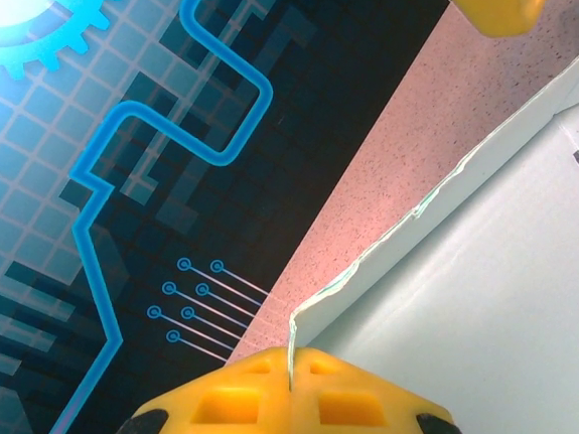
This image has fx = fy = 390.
So how much further back is the spot at pixel (21, 155) than the spot at pixel (411, 322), then (centimetres)? Just the number. -> 30.8
So how much further back is the spot at pixel (188, 375) than the spot at pixel (39, 222), then (centimetres)? Just the number. -> 8.4
More than 77 centimeters between the camera and the spot at pixel (12, 285)? Yes or no? -> no
What's the depth to the spot at pixel (260, 326) (centimetres)? Just the number. -> 51.9
